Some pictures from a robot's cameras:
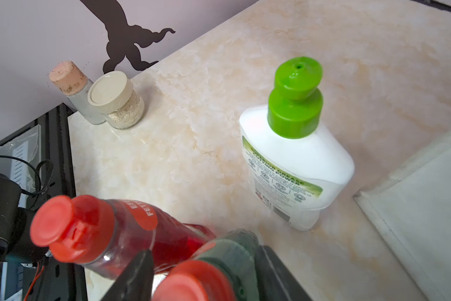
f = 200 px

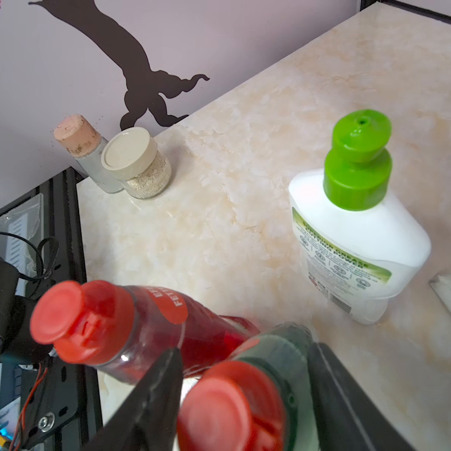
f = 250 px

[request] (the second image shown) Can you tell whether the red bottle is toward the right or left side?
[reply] left
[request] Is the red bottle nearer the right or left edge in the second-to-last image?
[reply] left
